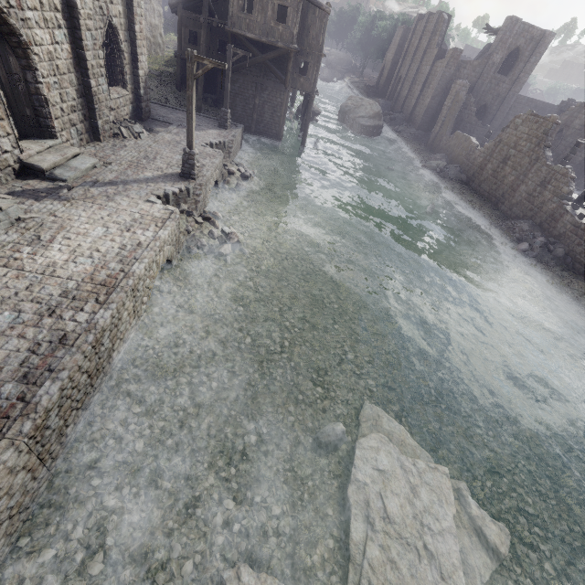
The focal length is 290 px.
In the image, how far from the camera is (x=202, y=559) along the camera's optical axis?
229 inches

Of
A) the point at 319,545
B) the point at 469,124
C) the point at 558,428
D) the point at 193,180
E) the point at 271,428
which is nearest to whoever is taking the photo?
the point at 319,545

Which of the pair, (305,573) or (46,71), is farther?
(46,71)

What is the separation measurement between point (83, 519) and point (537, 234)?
28662mm

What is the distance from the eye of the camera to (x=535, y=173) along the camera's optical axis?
2302cm

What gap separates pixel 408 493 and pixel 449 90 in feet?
153

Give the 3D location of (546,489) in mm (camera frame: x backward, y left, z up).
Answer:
(-8930, -7744, -6014)

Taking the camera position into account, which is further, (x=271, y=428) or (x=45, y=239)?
(x=45, y=239)

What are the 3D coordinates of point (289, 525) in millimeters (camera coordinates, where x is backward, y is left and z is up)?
(-6645, 73, -5284)

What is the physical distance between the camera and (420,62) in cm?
4344

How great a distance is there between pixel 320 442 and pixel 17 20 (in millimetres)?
16447

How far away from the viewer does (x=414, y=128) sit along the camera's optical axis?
41.0 meters

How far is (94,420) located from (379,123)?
4586 cm

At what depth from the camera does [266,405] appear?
28.1 ft

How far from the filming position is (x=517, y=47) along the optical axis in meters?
34.9

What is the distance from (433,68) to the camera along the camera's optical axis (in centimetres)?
3959

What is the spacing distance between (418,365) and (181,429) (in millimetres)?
8761

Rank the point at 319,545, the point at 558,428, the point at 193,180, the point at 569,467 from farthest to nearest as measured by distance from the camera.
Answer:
1. the point at 193,180
2. the point at 558,428
3. the point at 569,467
4. the point at 319,545

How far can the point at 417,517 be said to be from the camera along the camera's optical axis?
23.2ft

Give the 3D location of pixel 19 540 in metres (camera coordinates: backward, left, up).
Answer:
(-5.23, 4.88, -4.43)

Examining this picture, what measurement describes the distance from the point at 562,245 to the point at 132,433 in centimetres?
2690

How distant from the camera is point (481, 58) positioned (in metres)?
35.7

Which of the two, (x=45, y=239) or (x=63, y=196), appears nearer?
(x=45, y=239)
